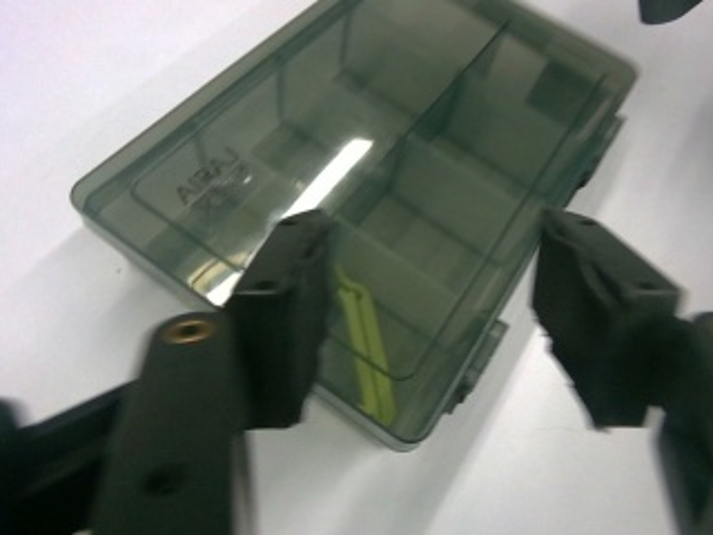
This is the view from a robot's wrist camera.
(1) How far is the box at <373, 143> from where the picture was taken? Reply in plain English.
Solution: Close to 238 millimetres.
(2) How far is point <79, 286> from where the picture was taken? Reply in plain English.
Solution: Close to 193 millimetres.
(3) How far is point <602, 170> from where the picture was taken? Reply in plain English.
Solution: Close to 252 millimetres.
